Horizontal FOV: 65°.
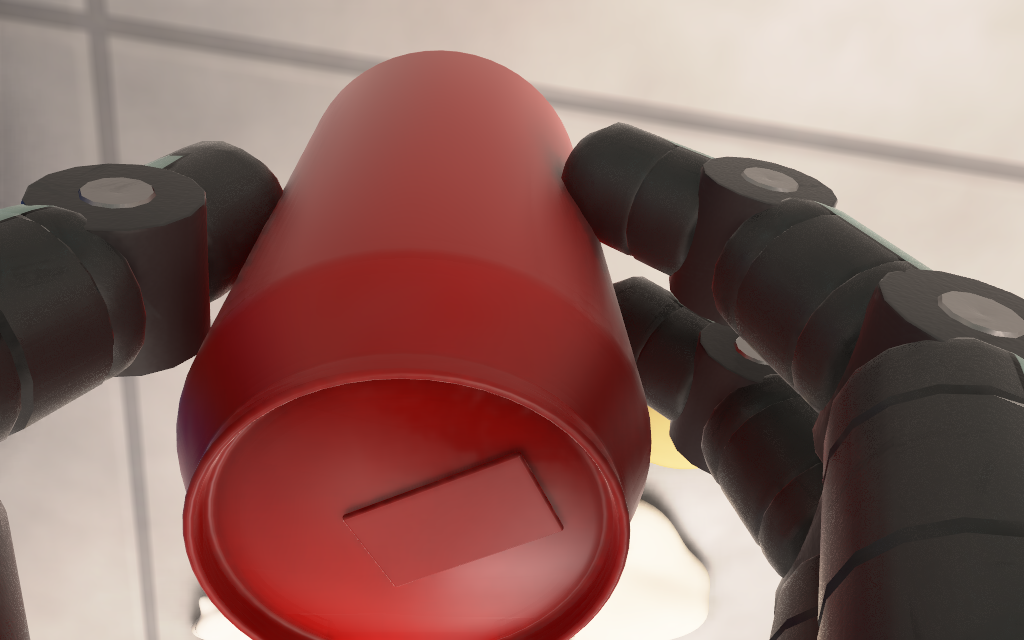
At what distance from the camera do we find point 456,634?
0.113 m

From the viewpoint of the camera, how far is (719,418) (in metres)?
0.134

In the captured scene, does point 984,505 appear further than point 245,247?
No

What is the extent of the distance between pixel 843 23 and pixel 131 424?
1.339 ft

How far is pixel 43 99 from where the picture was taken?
1.154 feet

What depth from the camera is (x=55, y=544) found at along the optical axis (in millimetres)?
489

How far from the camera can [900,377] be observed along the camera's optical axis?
0.083 m

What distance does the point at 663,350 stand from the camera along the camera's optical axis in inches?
5.76

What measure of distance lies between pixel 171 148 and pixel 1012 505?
1.213 feet

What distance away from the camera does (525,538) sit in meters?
0.102

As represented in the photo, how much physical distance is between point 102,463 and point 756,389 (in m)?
0.430

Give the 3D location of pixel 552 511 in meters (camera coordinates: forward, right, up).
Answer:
(0.100, 0.005, -0.024)

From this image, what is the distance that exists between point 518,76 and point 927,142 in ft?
0.892

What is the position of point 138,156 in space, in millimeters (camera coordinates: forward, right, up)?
(366, -169, 74)

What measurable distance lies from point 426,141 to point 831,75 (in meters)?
0.286

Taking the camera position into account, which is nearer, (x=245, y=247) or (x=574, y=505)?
(x=574, y=505)

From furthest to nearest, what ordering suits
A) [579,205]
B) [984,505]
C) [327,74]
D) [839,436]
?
1. [327,74]
2. [579,205]
3. [839,436]
4. [984,505]

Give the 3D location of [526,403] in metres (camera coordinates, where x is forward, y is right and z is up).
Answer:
(0.089, 0.002, -0.009)

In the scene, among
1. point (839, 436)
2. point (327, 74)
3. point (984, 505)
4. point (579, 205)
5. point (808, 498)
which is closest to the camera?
point (984, 505)

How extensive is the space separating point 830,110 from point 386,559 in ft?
1.090

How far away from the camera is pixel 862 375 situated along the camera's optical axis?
8.9 cm

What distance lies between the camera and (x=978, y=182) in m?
0.387
